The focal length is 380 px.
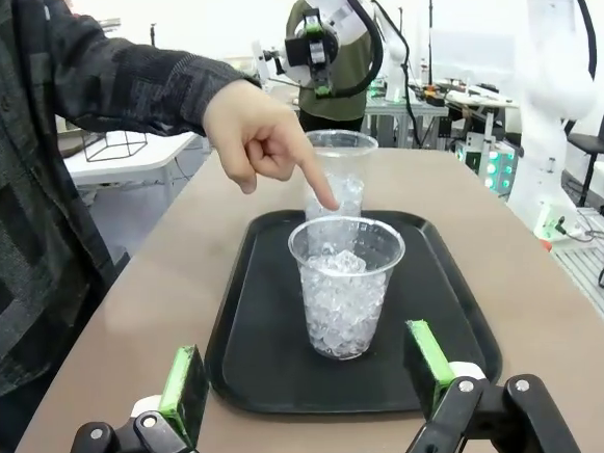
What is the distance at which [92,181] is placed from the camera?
856mm

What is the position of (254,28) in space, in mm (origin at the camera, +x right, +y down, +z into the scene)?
(-443, -1878, 3217)

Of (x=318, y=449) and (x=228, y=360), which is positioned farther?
(x=228, y=360)

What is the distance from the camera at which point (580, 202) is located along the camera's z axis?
2.162 meters

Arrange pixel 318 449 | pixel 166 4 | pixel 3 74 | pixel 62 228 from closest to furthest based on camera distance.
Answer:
1. pixel 318 449
2. pixel 3 74
3. pixel 62 228
4. pixel 166 4

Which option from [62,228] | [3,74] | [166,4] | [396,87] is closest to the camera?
[3,74]

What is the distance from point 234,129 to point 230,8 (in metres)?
3.503

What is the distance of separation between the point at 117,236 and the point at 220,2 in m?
2.375

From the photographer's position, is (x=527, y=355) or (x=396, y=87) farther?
(x=396, y=87)

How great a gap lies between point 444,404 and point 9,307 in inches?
16.71

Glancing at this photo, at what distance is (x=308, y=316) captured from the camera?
12.53 inches

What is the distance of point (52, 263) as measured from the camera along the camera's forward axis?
0.386m

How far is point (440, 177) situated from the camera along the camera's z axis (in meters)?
0.719

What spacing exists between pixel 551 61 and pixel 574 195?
2.646m

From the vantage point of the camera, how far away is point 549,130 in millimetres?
661

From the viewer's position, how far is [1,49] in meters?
0.290

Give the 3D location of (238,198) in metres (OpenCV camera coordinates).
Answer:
(-0.108, -0.047, 0.635)

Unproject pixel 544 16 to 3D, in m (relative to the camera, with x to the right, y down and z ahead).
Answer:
(0.477, -0.409, 0.544)

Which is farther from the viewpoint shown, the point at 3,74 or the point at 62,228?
the point at 62,228

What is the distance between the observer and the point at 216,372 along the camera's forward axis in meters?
0.302

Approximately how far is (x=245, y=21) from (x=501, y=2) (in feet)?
8.024

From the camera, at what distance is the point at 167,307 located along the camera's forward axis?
1.284ft

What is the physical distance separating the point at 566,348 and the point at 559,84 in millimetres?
508
